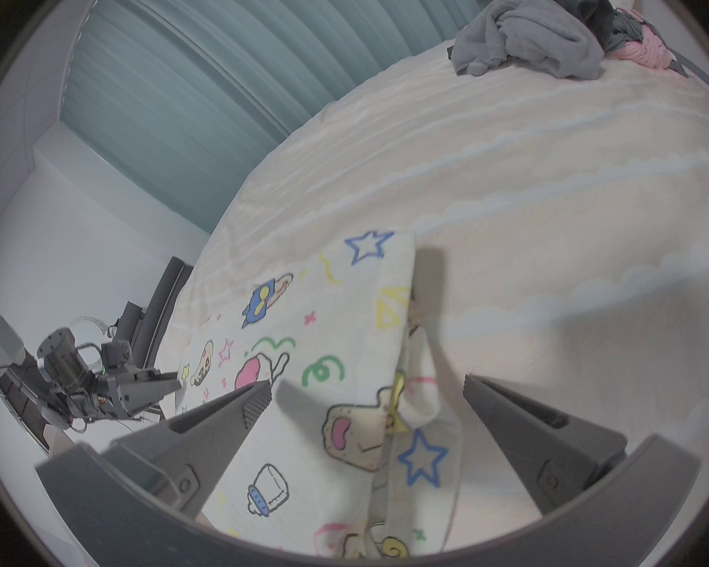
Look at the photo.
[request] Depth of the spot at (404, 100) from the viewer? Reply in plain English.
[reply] The spot at (404, 100) is at a depth of 29.7 centimetres.
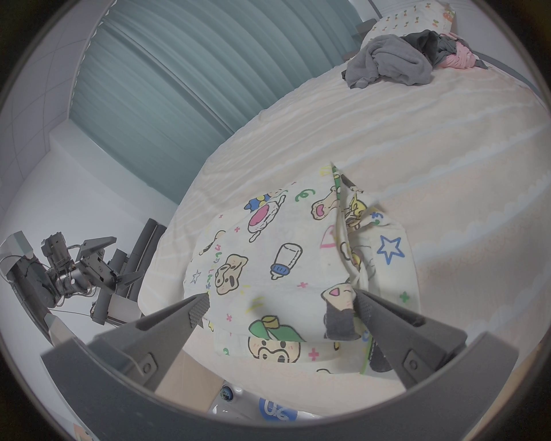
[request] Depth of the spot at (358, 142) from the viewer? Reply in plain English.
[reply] The spot at (358, 142) is at a depth of 20.5 centimetres.
